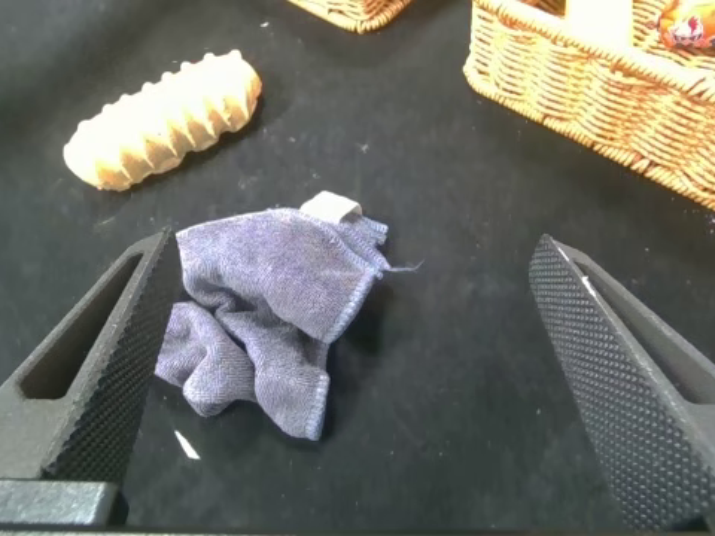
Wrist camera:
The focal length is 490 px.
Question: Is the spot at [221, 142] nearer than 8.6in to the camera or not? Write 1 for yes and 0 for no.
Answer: 0

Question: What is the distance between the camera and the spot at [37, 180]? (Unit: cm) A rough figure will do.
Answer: Around 36cm.

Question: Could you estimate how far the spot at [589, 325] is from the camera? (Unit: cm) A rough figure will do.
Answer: Around 11cm.

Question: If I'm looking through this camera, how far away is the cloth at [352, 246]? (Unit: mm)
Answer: Around 254mm.

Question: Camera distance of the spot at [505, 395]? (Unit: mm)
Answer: Around 237mm.

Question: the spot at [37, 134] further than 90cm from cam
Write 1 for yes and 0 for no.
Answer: 0

